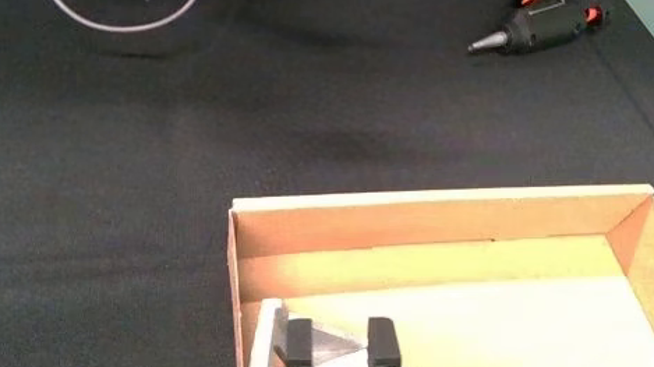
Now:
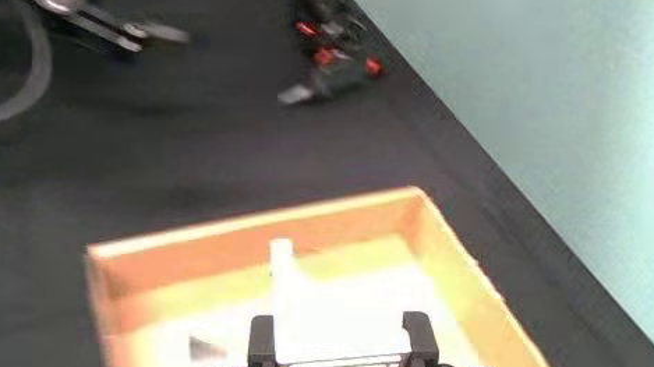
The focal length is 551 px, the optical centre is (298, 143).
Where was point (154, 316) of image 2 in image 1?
[286, 282]
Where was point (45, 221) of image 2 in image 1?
[188, 152]
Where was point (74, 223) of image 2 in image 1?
[218, 160]
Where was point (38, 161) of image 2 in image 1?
[189, 83]
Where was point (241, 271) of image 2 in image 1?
[399, 249]
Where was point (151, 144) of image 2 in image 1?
[312, 79]
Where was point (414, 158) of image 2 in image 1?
[635, 140]
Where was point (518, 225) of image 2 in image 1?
out of view
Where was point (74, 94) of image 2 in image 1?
[236, 12]
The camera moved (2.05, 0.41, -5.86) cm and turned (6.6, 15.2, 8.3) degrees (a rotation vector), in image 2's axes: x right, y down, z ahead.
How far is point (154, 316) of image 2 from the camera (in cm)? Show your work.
Match in image 1: (286, 282)
Lens distortion: small
Corrected for the turn = (286, 282) rotated by (-6.6, -15.2, -8.3) degrees = (160, 370)
Parallax in y = 370 - 316 = 54 px
Pixels from centre = 370 - 143 = 227 px
Depth = (focal length * move down - pixels from centre * move ahead) / parallax = (551 * 0.41 - 227 * (-5.86)) / 54 = (225.91 - (-1330.22)) / 54 = 1556.13 / 54 = 28.8 cm
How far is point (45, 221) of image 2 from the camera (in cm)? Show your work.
Match in image 1: (188, 152)
Lens distortion: small
Corrected for the turn = (188, 152) rotated by (-6.6, -15.2, -8.3) degrees = (29, 249)
Parallax in y = 249 - 221 = 28 px
Pixels from centre = 249 - 143 = 106 px
Depth = (focal length * move down - pixels from centre * move ahead) / parallax = (551 * 0.41 - 106 * (-5.86)) / 28 = (225.91 - (-621.16)) / 28 = 847.07 / 28 = 30.3 cm
